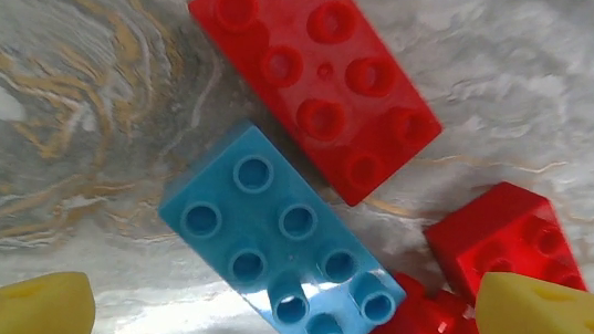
- Give me the side offset to the blue block @ (241, 208), measured from the fingertips.
- Left by 0.4 in
- In the end effector frame, what up/down move lines me up with the blue block @ (241, 208)?
- Up by 0.4 in
- how far forward must the claw go to be level with the blue block @ (241, 208)
- 0.7 in
